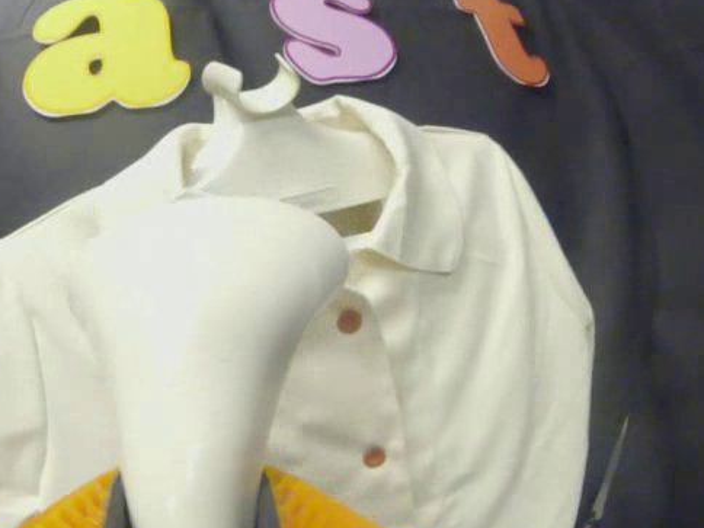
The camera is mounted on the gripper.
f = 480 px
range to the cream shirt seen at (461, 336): 0.308 metres.
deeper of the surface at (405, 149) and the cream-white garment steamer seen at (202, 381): The surface at (405, 149).
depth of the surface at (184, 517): 0.098 metres.
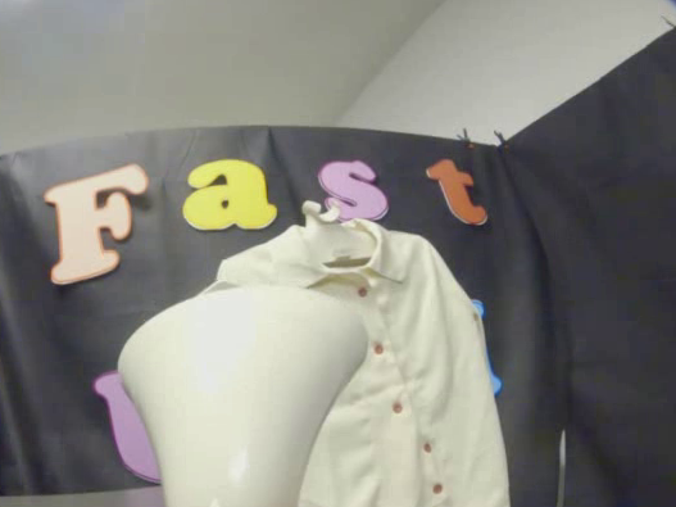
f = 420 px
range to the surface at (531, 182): 1.430 metres.
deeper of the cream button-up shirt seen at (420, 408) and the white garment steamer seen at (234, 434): The cream button-up shirt.
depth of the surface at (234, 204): 1.044 metres.
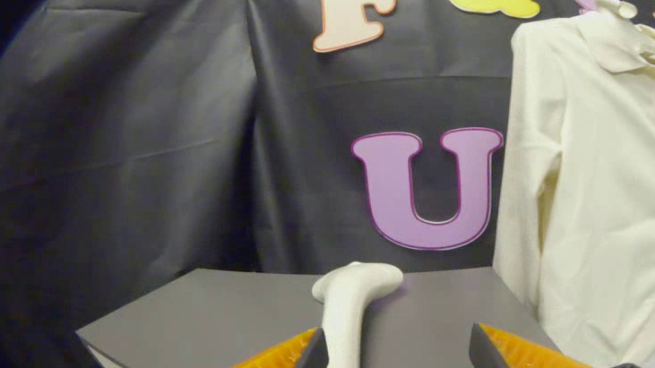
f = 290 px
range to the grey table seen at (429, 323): 0.257 metres.
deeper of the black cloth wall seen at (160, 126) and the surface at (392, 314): The black cloth wall seen at (160, 126).
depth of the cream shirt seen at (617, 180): 0.217 metres.
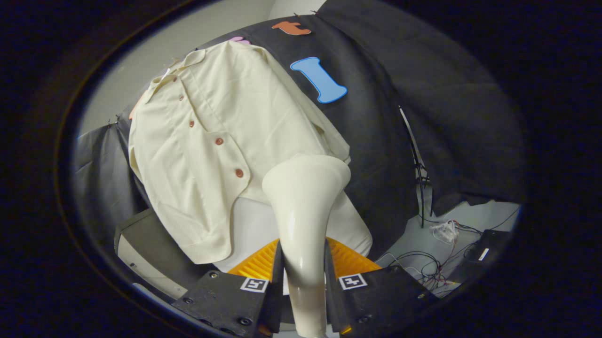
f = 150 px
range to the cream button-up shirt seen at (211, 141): 0.230 metres.
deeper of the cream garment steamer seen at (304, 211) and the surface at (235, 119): The surface at (235, 119).
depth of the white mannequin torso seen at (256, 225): 0.241 metres.
